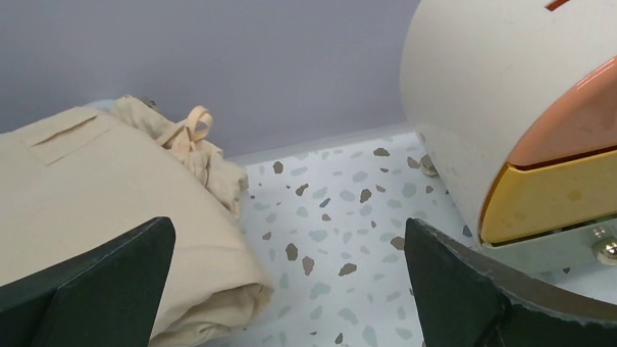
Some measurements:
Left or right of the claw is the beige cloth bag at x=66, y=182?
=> For the beige cloth bag at x=66, y=182, it's left.
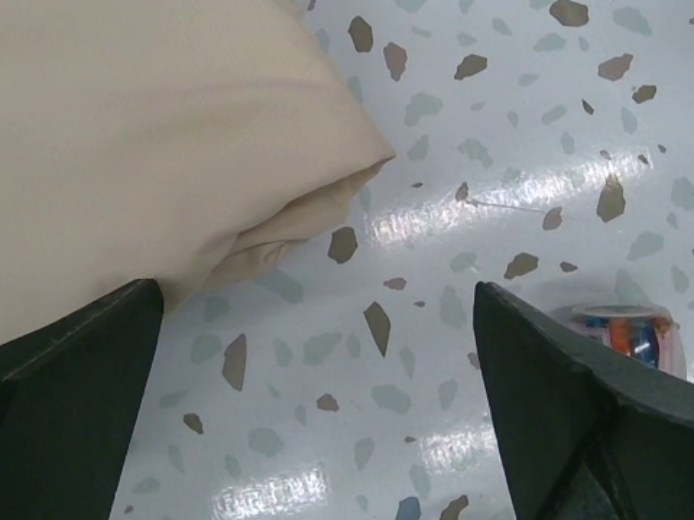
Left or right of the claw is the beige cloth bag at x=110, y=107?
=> For the beige cloth bag at x=110, y=107, it's left.
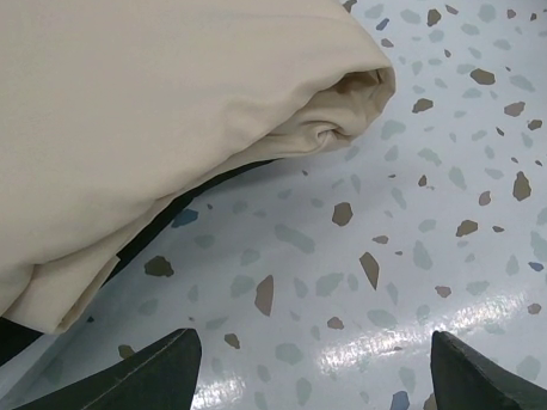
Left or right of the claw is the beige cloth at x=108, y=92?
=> For the beige cloth at x=108, y=92, it's left.
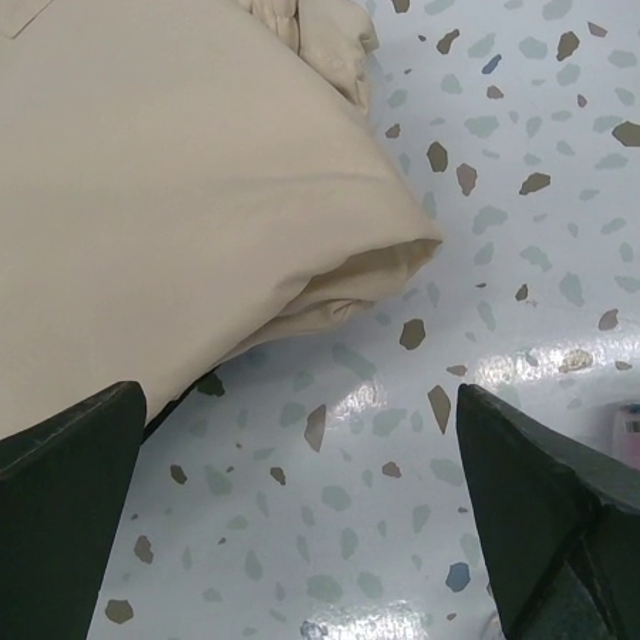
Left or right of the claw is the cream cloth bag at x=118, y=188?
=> For the cream cloth bag at x=118, y=188, it's left.
